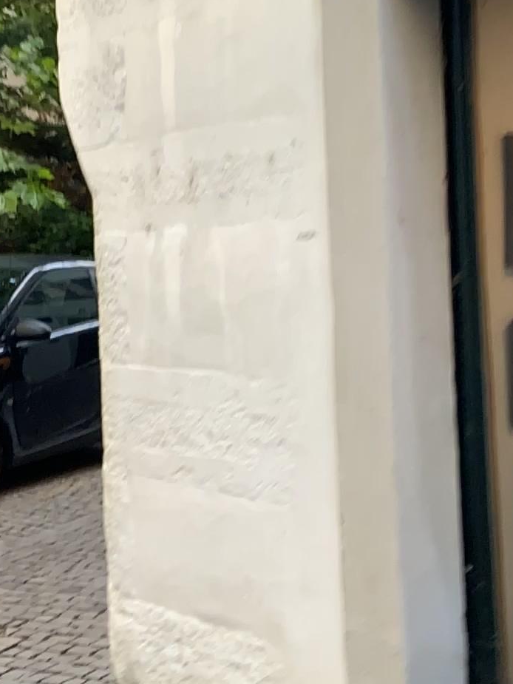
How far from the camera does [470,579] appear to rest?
265 centimetres

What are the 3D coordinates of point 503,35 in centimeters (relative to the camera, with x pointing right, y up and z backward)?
(58, 72, -274)

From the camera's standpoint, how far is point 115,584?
330 cm

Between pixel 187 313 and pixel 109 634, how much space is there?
3.21 ft

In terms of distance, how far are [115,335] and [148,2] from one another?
873 mm

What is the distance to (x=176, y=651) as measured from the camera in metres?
3.12

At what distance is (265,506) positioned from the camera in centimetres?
278

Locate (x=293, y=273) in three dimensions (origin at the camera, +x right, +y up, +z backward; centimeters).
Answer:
(8, 15, -265)

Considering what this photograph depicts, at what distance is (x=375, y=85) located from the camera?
2.40m

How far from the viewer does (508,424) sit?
2715 millimetres

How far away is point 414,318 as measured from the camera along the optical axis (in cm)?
244

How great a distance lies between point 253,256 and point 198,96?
1.44 feet

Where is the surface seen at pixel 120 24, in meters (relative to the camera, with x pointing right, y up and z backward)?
(-0.36, 0.84, -3.08)

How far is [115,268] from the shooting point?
3104 mm

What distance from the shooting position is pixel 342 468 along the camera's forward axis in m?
2.58
